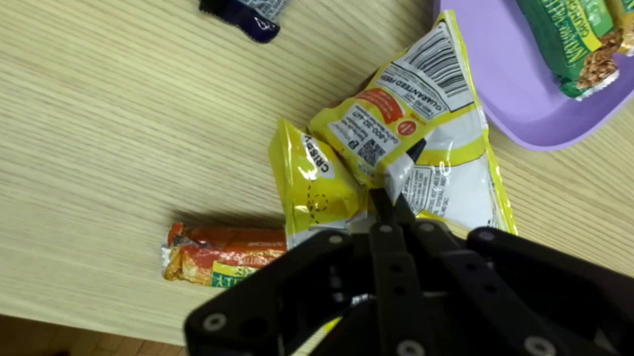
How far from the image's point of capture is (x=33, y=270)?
0.240 m

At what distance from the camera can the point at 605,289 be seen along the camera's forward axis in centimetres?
9.5

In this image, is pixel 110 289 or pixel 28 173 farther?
pixel 110 289

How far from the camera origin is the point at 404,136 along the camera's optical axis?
155 millimetres

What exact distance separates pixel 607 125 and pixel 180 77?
13.56 inches

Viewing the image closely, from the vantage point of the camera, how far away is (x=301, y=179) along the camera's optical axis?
0.162m

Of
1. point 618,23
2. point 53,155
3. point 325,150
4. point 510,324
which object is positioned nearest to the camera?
point 510,324

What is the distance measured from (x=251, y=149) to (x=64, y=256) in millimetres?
143

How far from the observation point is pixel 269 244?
0.813ft

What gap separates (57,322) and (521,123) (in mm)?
377

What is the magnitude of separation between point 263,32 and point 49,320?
248mm

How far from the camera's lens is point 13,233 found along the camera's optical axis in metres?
0.227

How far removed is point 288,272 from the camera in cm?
10.4

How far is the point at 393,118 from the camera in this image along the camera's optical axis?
6.28 inches

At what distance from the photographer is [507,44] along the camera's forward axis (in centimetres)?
26.0

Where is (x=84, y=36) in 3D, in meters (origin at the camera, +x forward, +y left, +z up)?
(0.197, 0.127, 0.077)

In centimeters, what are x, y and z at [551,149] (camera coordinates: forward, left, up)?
(28.0, -17.9, 2.2)

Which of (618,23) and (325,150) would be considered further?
(618,23)

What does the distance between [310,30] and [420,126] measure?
0.361 ft

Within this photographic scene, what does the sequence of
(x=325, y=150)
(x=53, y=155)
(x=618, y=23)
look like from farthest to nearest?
(x=618, y=23)
(x=53, y=155)
(x=325, y=150)

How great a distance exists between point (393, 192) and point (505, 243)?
49 mm

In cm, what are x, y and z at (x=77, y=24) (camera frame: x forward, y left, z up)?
(19.4, 12.9, 8.2)
